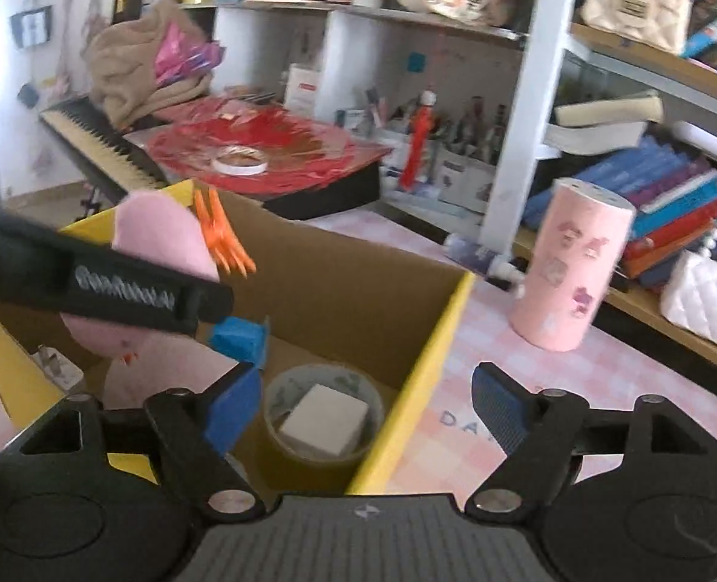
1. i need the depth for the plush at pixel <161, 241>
around 17.4cm
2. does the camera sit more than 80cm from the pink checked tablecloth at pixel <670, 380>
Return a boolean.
false
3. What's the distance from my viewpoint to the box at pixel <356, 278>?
around 31.7cm
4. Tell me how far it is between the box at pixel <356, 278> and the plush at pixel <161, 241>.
around 16.4cm
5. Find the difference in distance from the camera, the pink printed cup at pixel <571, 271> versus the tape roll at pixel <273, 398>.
around 11.4cm
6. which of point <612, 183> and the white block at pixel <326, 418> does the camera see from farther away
point <612, 183>
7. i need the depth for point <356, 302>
around 32.5cm
